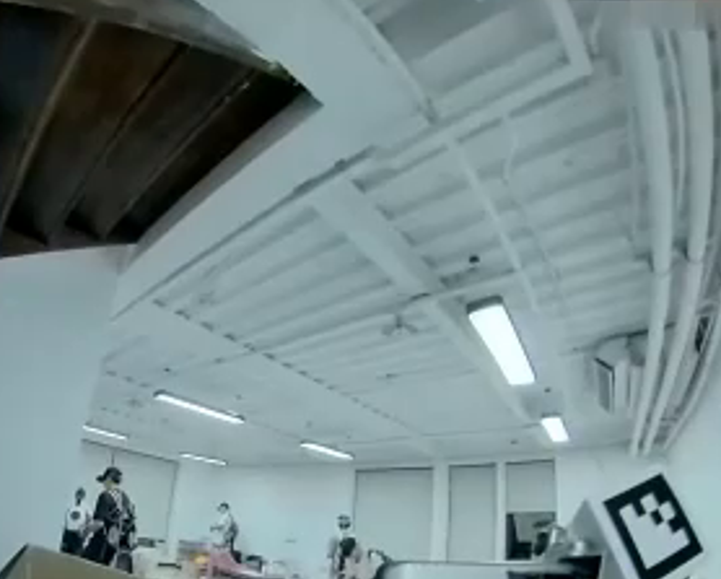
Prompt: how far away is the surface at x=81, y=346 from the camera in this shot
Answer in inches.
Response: 60.6 in

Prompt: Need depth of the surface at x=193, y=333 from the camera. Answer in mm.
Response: 2944 mm

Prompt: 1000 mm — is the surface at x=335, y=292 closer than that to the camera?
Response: no

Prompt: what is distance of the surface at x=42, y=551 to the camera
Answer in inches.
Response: 30.6 in

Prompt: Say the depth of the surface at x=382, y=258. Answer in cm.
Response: 201.3 cm

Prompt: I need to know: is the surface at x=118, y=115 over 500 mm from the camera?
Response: yes

